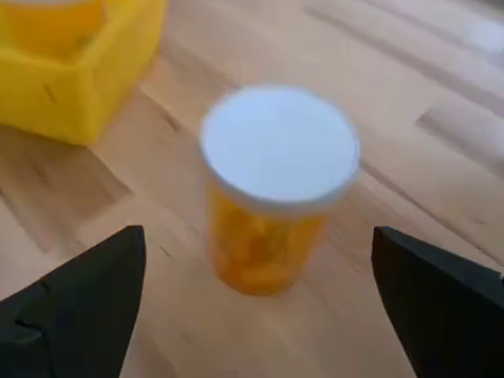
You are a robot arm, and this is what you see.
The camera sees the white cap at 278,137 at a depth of 12.0 cm.
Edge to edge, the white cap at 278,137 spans 4.4 cm.
